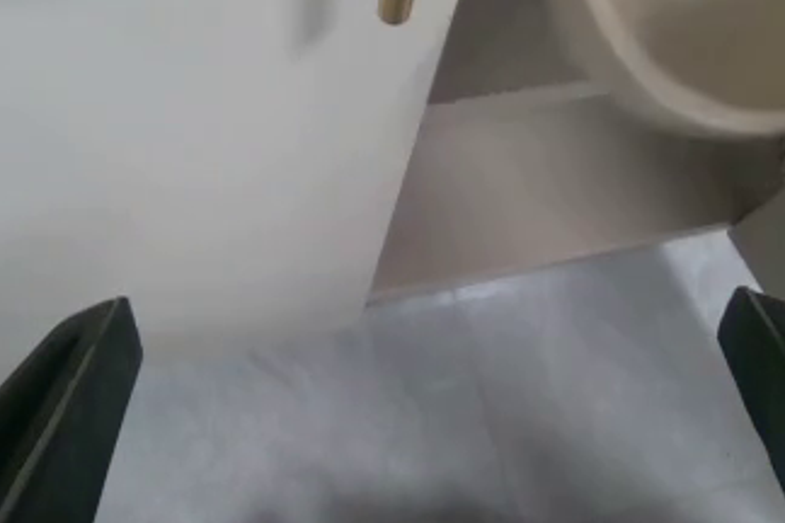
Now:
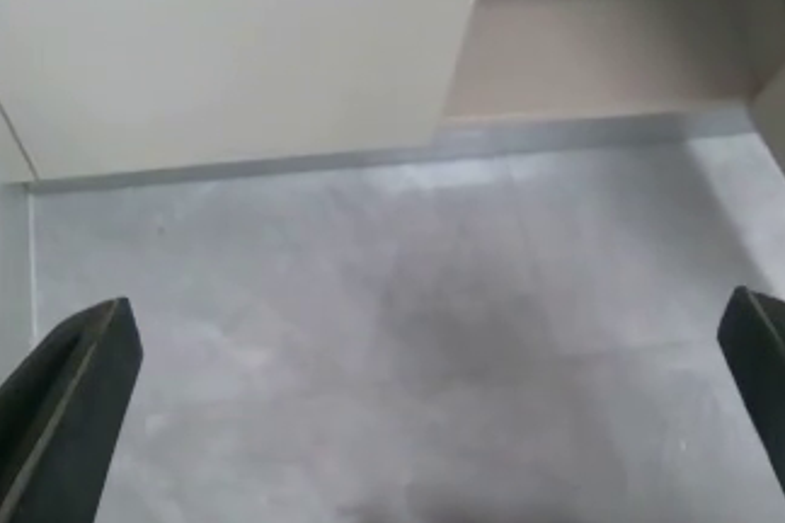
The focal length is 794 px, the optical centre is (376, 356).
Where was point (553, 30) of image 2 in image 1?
[499, 160]
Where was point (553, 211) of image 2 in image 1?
[513, 351]
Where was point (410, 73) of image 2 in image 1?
[321, 284]
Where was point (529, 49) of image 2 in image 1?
[471, 189]
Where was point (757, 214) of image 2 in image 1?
hidden
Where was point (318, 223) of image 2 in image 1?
[241, 399]
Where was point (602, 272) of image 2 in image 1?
[572, 421]
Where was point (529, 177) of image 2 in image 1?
[483, 311]
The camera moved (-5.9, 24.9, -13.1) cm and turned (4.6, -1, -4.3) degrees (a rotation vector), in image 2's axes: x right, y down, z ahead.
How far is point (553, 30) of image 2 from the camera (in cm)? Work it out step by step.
Match in image 1: (499, 160)
Lens distortion: small
Corrected for the turn = (499, 160) rotated by (-4.6, 1, 4.3) degrees = (523, 236)
Disparity in y = 236 − 30 = 206 px
Pixels from centre = 236 − 356 = -120 px
Depth = (focal length × move down − pixels from centre × move ahead) / disparity = (794 × 24.9 − (-120) × (-13.1)) / 206 = (19770.6 − 1572) / 206 = 18198.6 / 206 = 88.3 cm
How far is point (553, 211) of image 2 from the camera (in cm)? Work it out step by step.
Match in image 1: (513, 351)
Lens distortion: small
Corrected for the turn = (513, 351) rotated by (-4.6, 1, 4.3) degrees = (525, 426)
Disparity in y = 426 − 211 = 215 px
Pixels from centre = 426 − 356 = 70 px
Depth = (focal length × move down − pixels from centre × move ahead) / disparity = (794 × 24.9 − 70 × (-13.1)) / 215 = (19770.6 − (-917)) / 215 = 20687.6 / 215 = 96.2 cm
